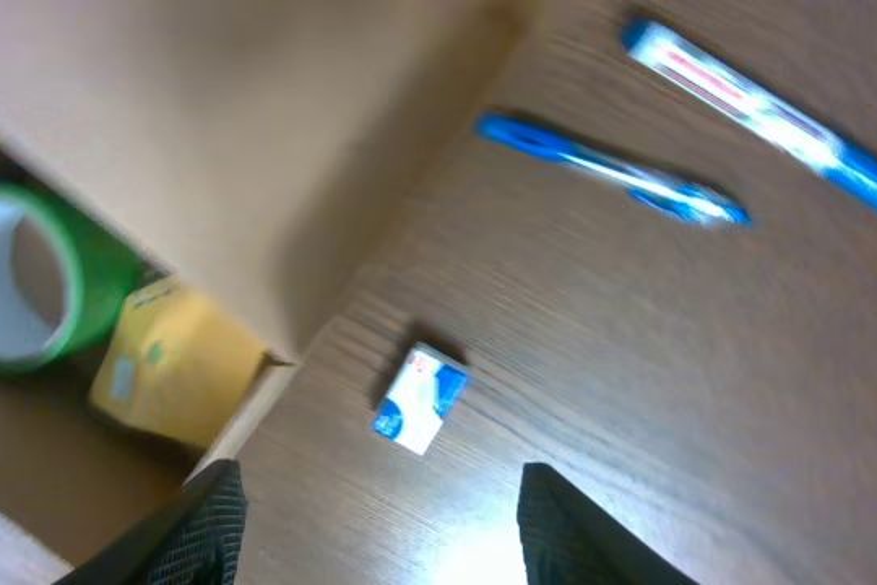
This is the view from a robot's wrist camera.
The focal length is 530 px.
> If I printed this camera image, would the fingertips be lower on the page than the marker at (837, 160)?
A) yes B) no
A)
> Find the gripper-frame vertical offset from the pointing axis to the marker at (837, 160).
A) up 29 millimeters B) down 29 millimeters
A)
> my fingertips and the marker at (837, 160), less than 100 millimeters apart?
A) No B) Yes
A)
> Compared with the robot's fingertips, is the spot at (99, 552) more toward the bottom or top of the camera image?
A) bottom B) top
A)
